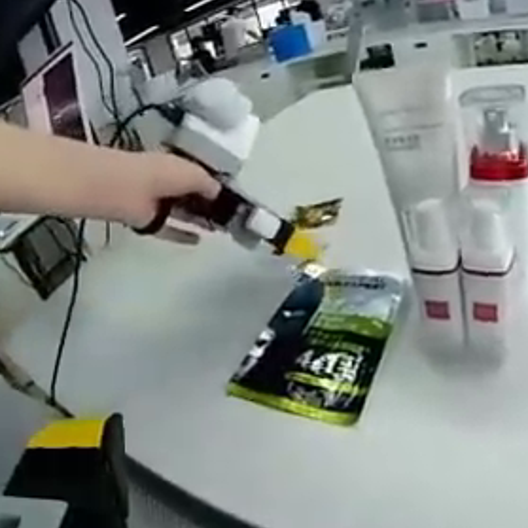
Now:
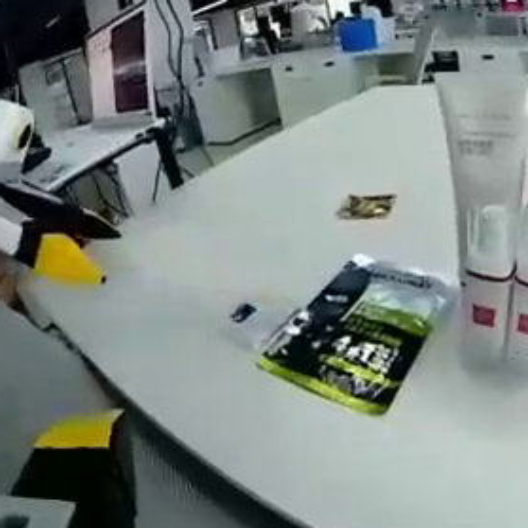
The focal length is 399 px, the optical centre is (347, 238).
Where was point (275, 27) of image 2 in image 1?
[209, 46]
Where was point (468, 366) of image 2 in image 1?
[433, 362]
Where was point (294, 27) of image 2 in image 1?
[226, 44]
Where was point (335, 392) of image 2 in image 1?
[306, 408]
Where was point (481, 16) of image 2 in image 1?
[410, 5]
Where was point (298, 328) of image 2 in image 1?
[261, 349]
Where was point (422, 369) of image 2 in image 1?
[388, 372]
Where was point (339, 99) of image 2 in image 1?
[277, 110]
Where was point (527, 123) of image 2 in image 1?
[450, 111]
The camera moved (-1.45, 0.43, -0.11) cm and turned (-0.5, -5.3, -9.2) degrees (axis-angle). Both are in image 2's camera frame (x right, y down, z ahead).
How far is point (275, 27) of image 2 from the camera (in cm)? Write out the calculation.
Same point in image 1: (209, 46)
Lens distortion: too large to triangulate
Estimated depth ≈ 440.7 cm
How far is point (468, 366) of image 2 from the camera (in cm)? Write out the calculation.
Same point in image 1: (433, 362)
Lens distortion: too large to triangulate
Estimated depth ≈ 26.7 cm
